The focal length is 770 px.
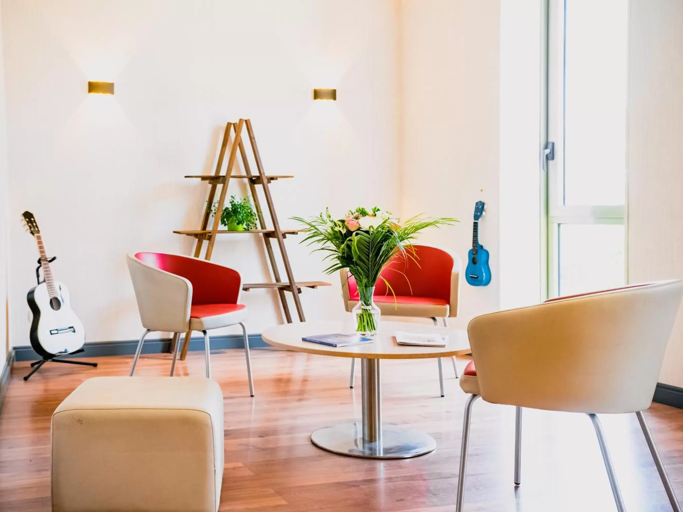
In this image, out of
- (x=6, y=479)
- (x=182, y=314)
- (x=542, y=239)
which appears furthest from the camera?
(x=542, y=239)

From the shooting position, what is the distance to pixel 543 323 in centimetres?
210

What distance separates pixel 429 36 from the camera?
556 centimetres

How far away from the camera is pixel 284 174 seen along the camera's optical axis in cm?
563

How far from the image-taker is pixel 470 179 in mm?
5146

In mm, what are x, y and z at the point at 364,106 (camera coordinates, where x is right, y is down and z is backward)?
(174, -1144, -5860)

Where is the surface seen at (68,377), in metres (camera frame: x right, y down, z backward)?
(-1.61, 0.71, -4.49)

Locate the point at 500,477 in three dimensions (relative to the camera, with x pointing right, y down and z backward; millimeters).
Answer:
(562, 782, -2708)

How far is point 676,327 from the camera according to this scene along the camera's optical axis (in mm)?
3711

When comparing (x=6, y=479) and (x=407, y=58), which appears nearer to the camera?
(x=6, y=479)

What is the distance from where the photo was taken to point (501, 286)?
486 centimetres

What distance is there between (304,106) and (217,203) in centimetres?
100

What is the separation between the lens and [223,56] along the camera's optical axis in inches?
215

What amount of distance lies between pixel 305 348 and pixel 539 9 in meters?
3.15

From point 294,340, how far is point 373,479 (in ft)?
1.91

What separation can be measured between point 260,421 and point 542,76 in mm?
2856

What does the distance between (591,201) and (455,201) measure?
1050 mm

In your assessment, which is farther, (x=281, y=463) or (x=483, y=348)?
(x=281, y=463)

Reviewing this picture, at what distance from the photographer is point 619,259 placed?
14.2 ft

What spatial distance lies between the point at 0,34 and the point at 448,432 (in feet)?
12.0

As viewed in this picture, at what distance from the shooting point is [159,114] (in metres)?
5.31

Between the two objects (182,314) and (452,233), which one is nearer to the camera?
(182,314)

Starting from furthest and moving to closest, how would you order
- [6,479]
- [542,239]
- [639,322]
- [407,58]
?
[407,58], [542,239], [6,479], [639,322]
